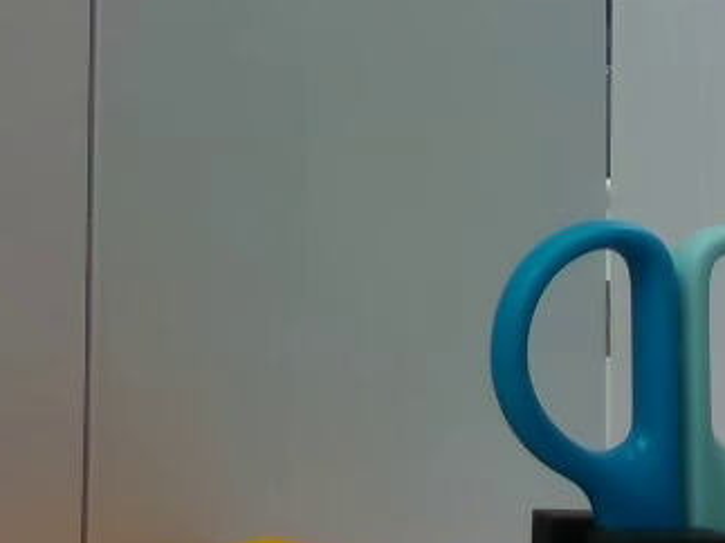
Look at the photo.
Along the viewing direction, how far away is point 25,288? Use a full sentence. Looking through the camera, point 25,288 is about 45.7 centimetres away.
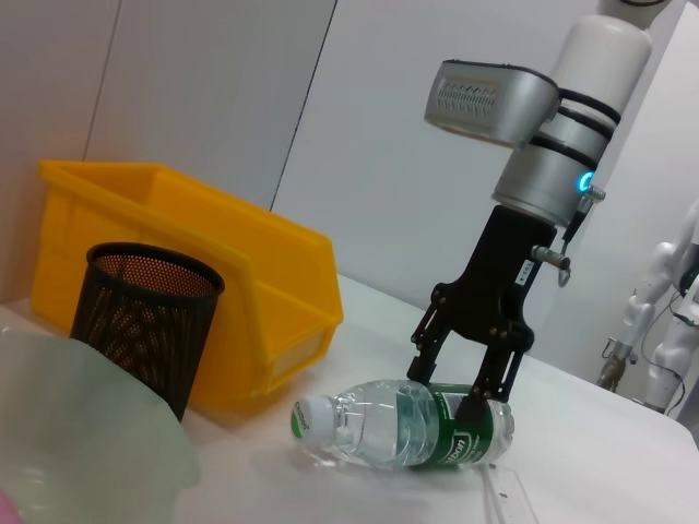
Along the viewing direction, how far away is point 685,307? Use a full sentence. Looking through the camera, point 685,307 is about 169.5 centimetres away.
